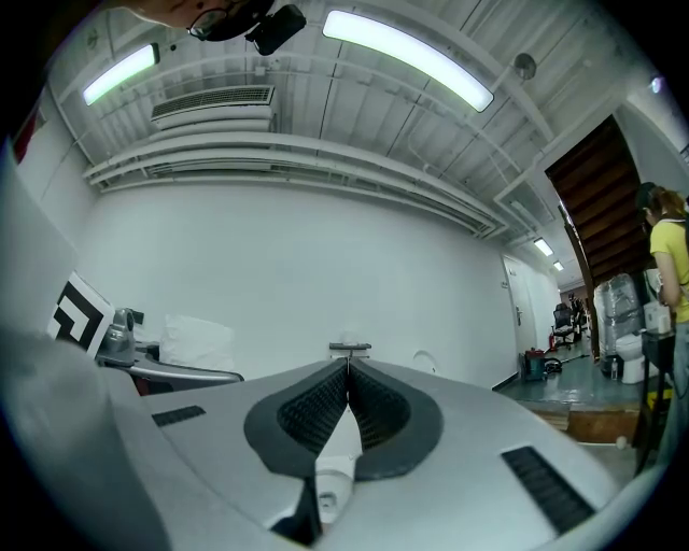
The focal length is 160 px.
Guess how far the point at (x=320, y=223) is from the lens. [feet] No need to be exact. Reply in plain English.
5ft.

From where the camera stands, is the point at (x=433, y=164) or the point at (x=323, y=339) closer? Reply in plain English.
Closer: the point at (x=323, y=339)

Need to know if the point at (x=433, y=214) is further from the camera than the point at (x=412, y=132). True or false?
true

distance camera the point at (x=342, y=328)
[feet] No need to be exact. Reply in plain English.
Looks like 4ft.

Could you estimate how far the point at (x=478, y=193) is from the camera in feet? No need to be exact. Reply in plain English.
It's about 6ft away.

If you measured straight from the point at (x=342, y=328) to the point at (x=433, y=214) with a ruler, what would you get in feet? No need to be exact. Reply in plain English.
They're about 6ft apart.

